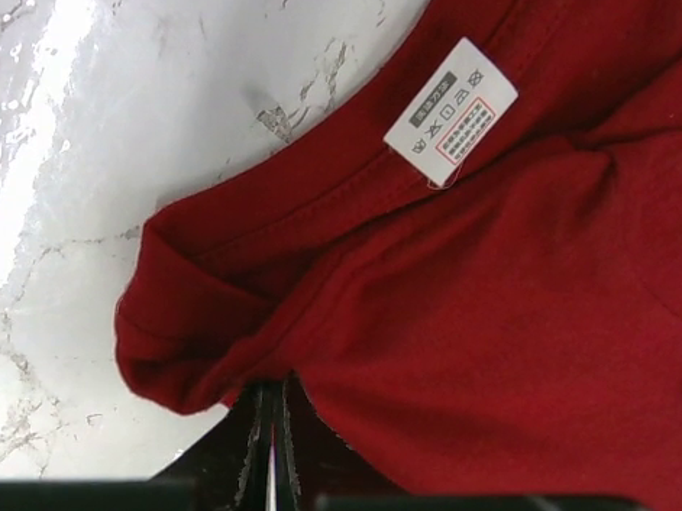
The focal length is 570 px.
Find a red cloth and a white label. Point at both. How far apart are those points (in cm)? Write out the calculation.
Red cloth: at (513, 329), depth ≈ 15.6 cm
White label: at (465, 97), depth ≈ 11.9 cm
Gap across the image ≈ 5.6 cm
Depth gap = 15.6 − 11.9 = 3.7 cm
Straight-line distance = √(gap across the image² + depth gap²) = √(5.6² + 3.7²) = 6.7 cm
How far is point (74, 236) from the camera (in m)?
0.132
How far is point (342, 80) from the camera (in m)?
0.125
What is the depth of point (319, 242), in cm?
13.8
